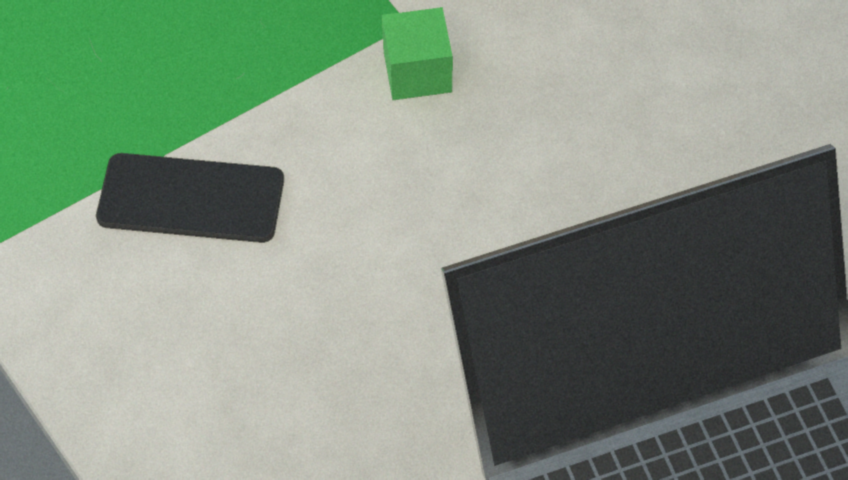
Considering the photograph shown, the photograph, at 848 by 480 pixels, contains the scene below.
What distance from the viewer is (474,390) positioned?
1.516m

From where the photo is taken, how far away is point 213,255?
1.681m

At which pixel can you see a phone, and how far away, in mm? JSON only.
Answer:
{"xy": [190, 197], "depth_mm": 1701}

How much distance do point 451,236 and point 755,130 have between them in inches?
11.36

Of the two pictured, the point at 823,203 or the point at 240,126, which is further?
the point at 240,126

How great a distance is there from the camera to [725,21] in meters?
1.804

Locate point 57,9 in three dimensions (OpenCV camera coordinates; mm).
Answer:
(-336, -211, 1819)

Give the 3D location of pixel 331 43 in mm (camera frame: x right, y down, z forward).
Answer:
(-84, -178, 1795)

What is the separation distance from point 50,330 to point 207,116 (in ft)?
0.804

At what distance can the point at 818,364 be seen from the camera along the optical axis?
160.6cm

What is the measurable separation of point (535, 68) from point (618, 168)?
12.8 centimetres

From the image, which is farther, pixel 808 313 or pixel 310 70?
pixel 310 70

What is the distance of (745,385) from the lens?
159.3 centimetres

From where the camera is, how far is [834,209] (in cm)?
153.9

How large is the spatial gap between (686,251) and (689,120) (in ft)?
0.859

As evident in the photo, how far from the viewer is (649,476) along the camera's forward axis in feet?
5.112

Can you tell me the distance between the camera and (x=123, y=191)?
170.5 centimetres

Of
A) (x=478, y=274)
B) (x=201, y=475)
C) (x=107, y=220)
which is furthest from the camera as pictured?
(x=107, y=220)
